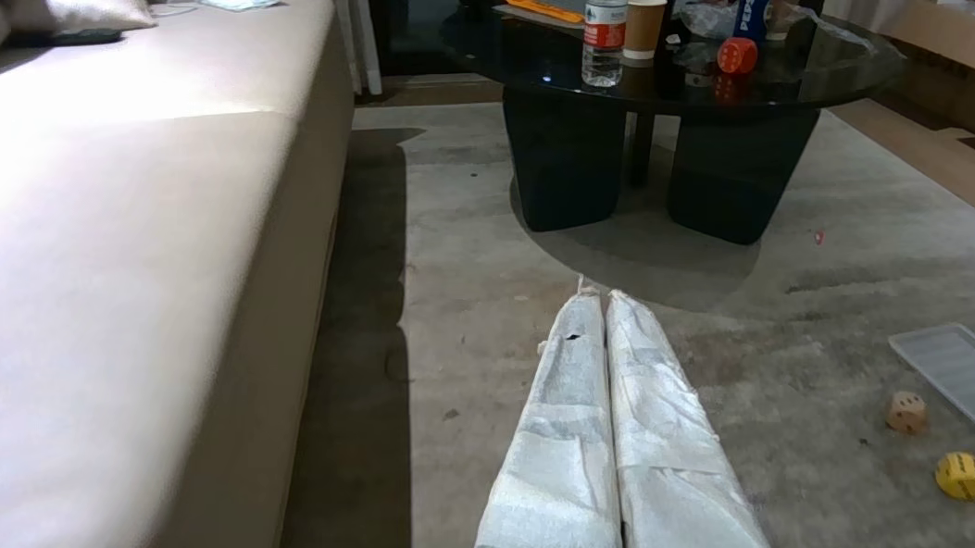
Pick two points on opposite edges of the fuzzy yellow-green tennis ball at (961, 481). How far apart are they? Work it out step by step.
True size ≈ 6.9 cm
Edge pixels: (961, 453), (961, 499)
Apparent size = 499 - 453 = 46 px
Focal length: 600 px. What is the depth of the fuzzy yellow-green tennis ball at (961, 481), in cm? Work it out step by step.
Depth = focal length * true size / apparent size = 600 * 6.9 / 46 = 90.0 cm
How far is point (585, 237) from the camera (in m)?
1.454
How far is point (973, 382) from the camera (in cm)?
109.4
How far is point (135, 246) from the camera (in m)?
0.587
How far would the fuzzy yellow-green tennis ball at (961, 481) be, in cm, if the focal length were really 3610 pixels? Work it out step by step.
Depth = focal length * true size / apparent size = 3610 * 6.9 / 46 = 541.5 cm
